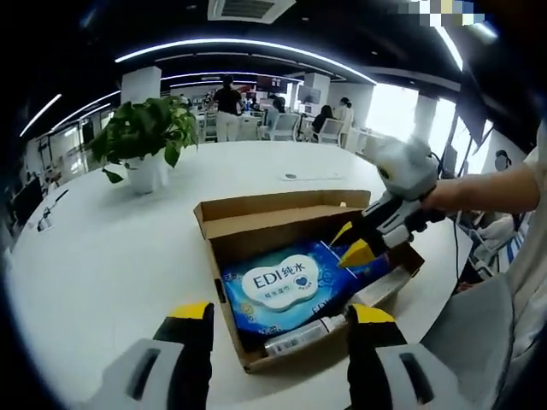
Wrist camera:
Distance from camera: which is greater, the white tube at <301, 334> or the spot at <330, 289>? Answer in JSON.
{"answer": "spot at <330, 289>"}
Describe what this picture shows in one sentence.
On a white table in an office, a hand-held gripper reaches toward an open cardboard box containing a blue pack and other items, with a potted plant nearby and people in the background.
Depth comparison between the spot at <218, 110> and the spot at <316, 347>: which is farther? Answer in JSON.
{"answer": "spot at <218, 110>"}
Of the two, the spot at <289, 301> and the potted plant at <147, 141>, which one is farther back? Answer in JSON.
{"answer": "potted plant at <147, 141>"}
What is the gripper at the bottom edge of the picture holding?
Nothing; its jaws are open
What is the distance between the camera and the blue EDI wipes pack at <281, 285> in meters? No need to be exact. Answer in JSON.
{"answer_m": 0.23}
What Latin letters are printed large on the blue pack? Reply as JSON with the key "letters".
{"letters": "EDI"}
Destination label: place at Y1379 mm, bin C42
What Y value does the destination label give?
Y1379 mm
